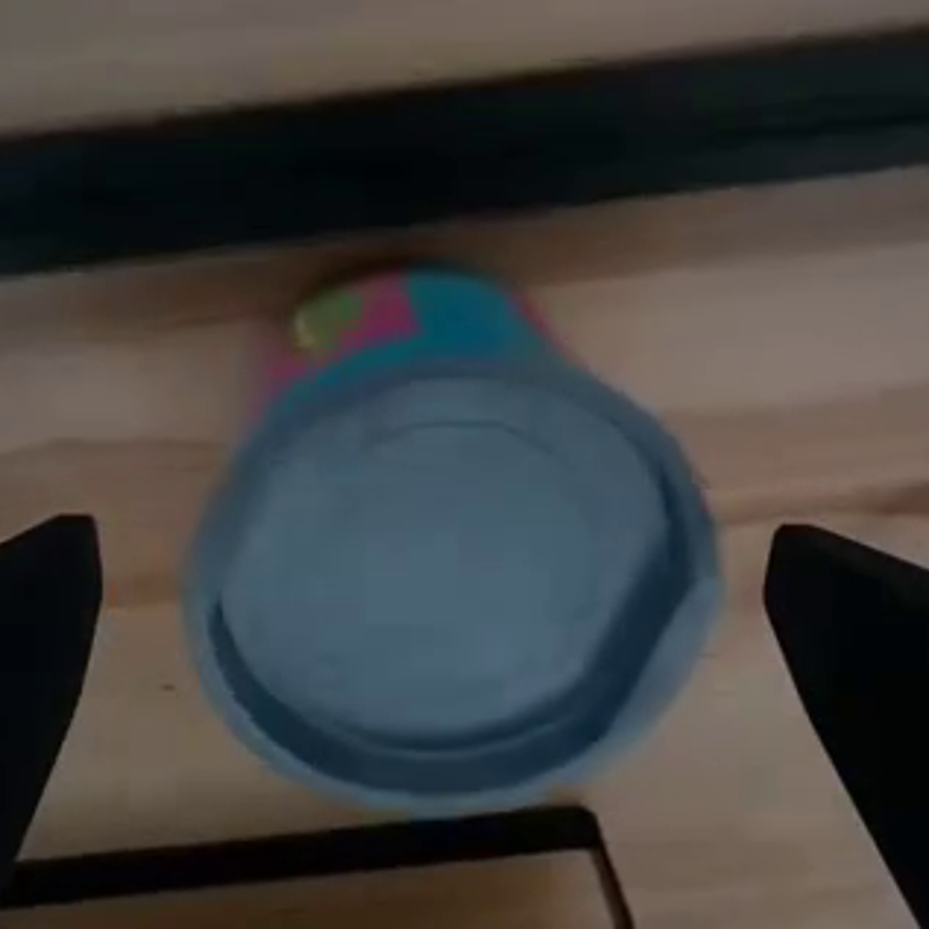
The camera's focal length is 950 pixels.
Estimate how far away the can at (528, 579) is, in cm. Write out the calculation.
Physical size ≈ 6.2 cm
Endpoints: (229, 472), (701, 641)
Apparent size = √((701 − 229)² + (641 − 472)²) = 501 px
Depth = focal length × physical size / apparent size = 950 × 6.2 / 501 = 11.8 cm
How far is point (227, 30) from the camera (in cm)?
14.3
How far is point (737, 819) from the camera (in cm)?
20.1
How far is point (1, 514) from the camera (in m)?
0.170
